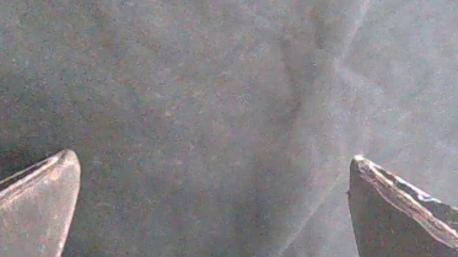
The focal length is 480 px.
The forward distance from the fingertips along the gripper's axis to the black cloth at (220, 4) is 62 millimeters.
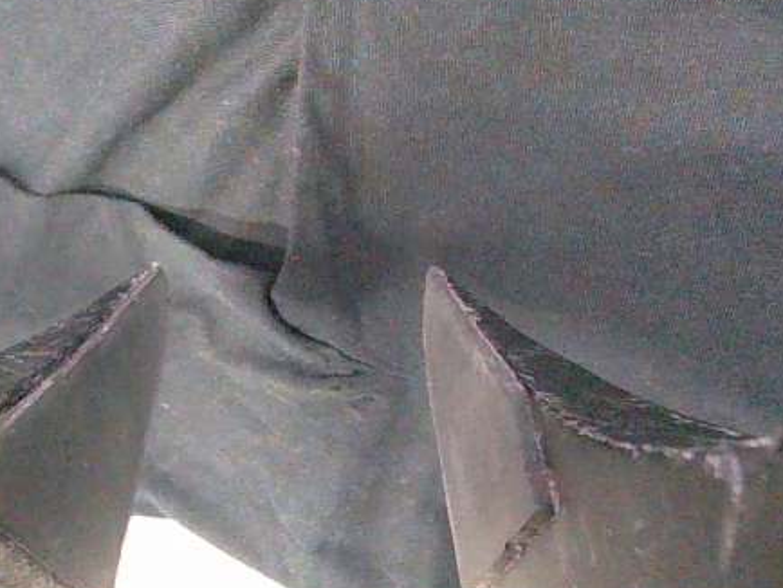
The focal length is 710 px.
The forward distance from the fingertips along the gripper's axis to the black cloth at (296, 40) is 42 millimeters.
